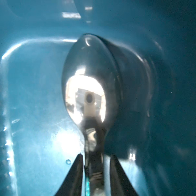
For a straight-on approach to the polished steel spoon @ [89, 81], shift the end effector zero centimetres to the left and six centimetres up.
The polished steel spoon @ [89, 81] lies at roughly seven centimetres from the camera.
